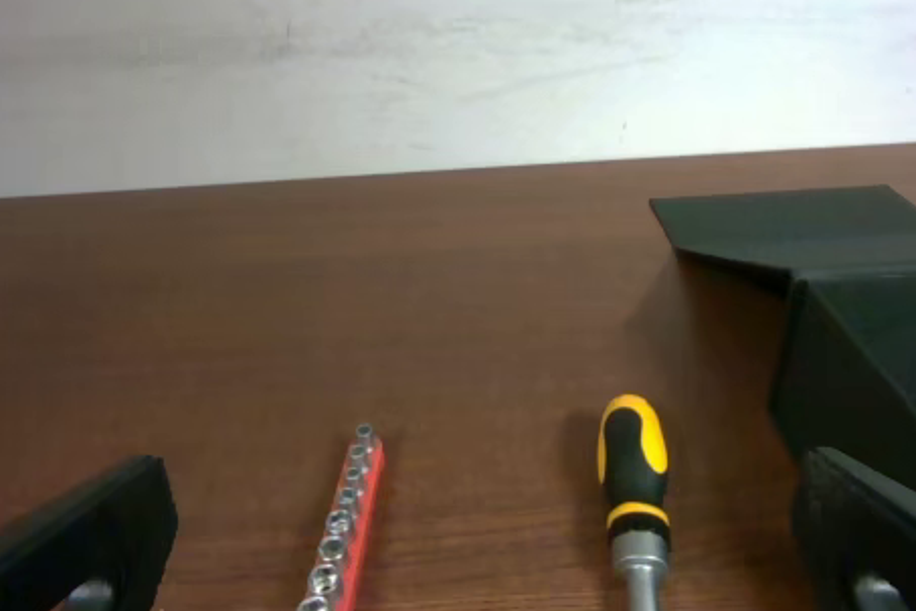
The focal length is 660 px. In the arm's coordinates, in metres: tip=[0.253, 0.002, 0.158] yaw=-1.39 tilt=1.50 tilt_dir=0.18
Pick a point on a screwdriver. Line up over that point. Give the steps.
Screwdriver: at (631, 438)
Where the gripper would land: below the picture
Error right in the picture ≈ 0.058 m
Error up in the picture ≈ 0.144 m
Picture right, in the arm's axes = (cos(yaw), sin(yaw)) = (cos(-1.39), sin(-1.39)) = (0.180, -0.984)
Picture up, in the arm's axes = (-sin(yaw), cos(yaw)) = (0.984, 0.180)
Move = error right * picture right + error up * picture up = 0.058 * (0.180, -0.984) + 0.144 * (0.984, 0.180) = (0.152, -0.031) m
Goal = tip + move = (0.253, 0.002) + (0.152, -0.031) = (0.405, -0.029) m
Distance to move = sqrt(0.152^2 + (-0.031)^2) = 0.155 m
Lined up before moving (within 0.02 m)? 0.155 >= 0.02, so no
